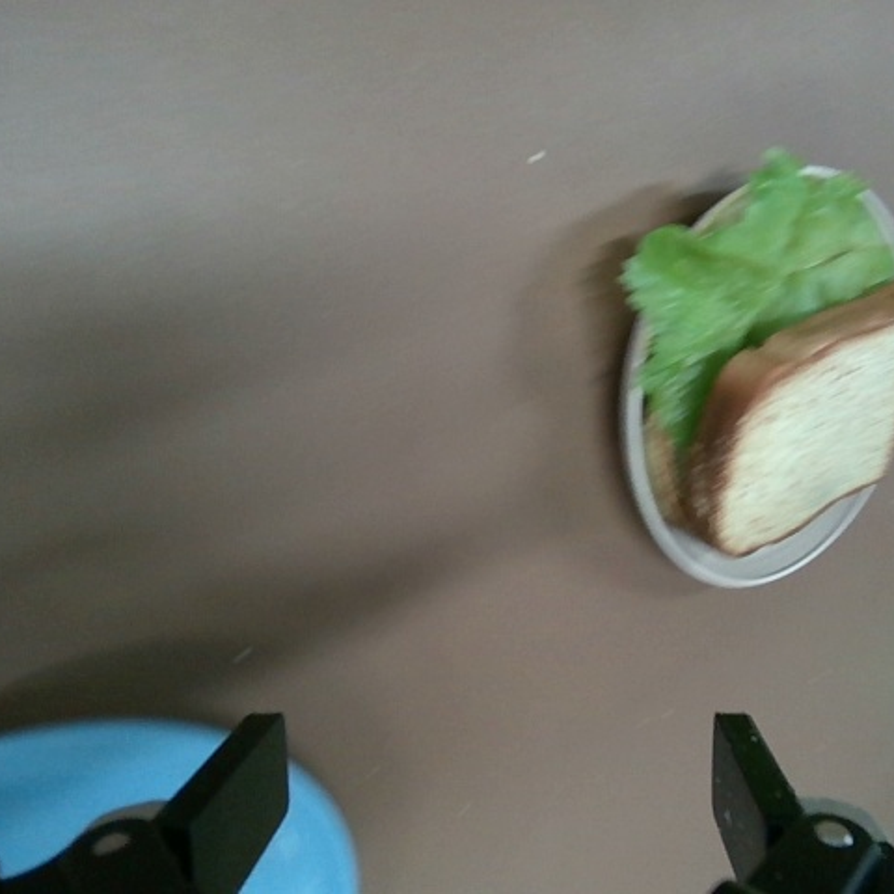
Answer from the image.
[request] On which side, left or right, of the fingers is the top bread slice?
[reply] right
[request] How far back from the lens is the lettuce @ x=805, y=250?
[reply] 31.0 cm
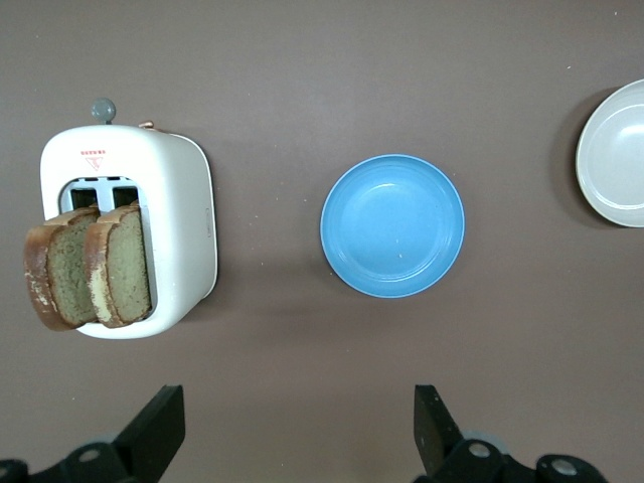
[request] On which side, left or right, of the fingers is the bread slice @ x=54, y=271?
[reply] left
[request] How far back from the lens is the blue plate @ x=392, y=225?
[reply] 55.1 cm
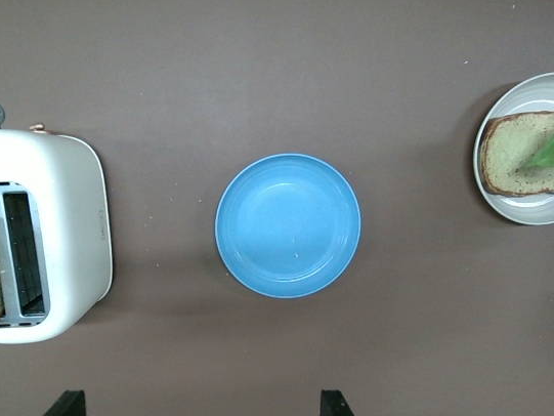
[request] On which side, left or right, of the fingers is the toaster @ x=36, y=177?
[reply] left
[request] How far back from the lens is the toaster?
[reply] 38.8 cm
